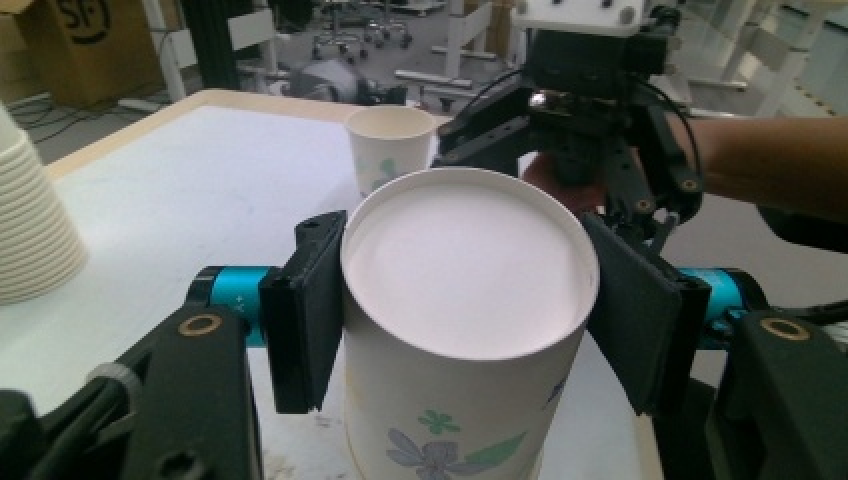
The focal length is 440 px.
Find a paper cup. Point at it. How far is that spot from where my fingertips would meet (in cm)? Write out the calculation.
Where the fingertips would meet: at (461, 268), depth ≈ 11.4 cm
Paper cup: at (469, 261), depth ≈ 9.3 cm
Ahead = object depth - fingertip depth = 9.3 - 11.4 = -2.1 cm
Right of the fingertips ≈ 0.0 cm
Down from the fingertips ≈ -0.3 cm
Straight-line distance = √(ahead² + right² + down²) = √((-2.1)² + 0.0² + (-0.3)²) = 2.1 cm
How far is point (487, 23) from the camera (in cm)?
297.2
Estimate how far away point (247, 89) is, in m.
2.233
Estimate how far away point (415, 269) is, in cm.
9.1
